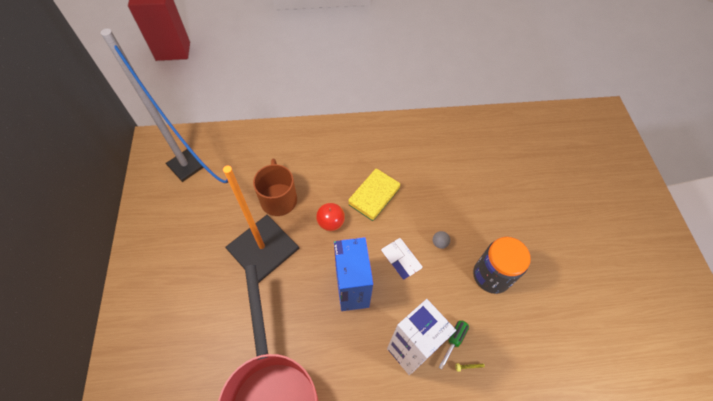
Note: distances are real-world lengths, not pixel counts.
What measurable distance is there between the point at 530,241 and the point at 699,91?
1.945 metres

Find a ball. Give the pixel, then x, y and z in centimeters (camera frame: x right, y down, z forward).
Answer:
(441,239), at (18.8, 8.7, 94.7)

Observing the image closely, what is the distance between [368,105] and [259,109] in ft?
1.746

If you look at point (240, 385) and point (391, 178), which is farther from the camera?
point (391, 178)

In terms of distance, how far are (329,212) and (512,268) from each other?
1.308 feet

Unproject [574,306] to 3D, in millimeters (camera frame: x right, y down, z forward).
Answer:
(470, 229, 918)

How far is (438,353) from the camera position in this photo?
2.841 ft

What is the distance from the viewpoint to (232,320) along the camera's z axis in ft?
2.922

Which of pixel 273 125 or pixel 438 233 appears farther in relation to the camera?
pixel 273 125

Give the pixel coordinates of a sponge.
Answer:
(374, 194)

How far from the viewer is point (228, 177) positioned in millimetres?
688

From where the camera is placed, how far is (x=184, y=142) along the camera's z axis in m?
0.840

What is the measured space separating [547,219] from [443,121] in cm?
36.8

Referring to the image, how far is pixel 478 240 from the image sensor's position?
3.245 feet

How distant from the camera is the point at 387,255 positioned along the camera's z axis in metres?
0.966

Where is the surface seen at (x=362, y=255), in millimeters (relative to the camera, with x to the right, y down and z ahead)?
(11, 103, 796)

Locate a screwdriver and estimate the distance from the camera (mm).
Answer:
(455, 339), 856 mm

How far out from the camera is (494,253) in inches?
33.05

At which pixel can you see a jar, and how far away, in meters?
(501,265), 0.828 meters

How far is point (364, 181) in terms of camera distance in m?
1.032

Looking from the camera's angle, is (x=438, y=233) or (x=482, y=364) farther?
(x=438, y=233)
